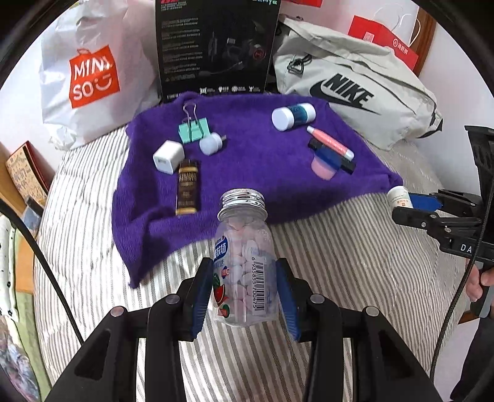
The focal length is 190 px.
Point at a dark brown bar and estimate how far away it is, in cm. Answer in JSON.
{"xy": [186, 192], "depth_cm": 19.1}
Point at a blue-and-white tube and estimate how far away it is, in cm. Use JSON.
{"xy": [293, 116], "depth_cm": 25.4}
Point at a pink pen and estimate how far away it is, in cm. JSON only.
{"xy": [330, 143], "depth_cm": 26.3}
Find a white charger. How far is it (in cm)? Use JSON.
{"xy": [168, 156], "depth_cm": 19.5}
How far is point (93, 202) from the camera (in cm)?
19.1
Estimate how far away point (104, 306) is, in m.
0.136
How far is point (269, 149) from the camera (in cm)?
25.0
